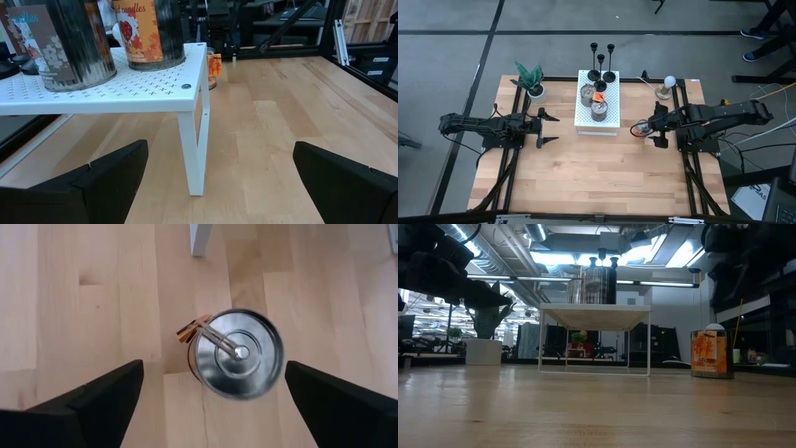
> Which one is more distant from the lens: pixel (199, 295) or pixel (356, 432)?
Pixel (199, 295).
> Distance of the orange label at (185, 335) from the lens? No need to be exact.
17 centimetres.
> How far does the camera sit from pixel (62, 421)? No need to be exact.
5 centimetres.
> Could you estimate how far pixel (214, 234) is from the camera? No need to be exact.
27 centimetres.
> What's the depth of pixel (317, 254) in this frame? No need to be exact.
28 centimetres.
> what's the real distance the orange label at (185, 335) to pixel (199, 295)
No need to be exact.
10 centimetres.
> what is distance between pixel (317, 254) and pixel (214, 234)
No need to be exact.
15 centimetres.
